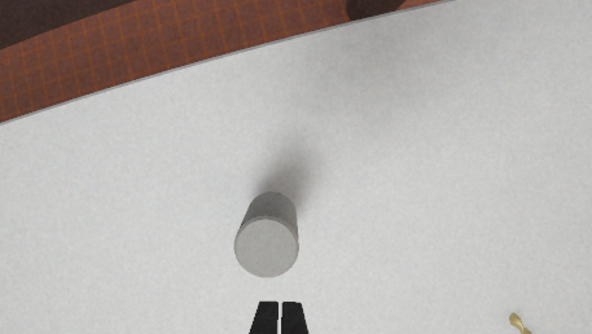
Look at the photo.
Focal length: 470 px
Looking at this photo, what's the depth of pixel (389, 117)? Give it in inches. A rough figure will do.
10 in.
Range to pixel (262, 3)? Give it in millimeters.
887 mm.
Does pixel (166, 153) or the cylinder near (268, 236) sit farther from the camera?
Pixel (166, 153).
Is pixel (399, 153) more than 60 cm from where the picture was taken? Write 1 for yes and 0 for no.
0
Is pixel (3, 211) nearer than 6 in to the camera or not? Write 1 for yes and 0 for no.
0
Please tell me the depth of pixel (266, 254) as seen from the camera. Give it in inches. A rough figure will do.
8 in.
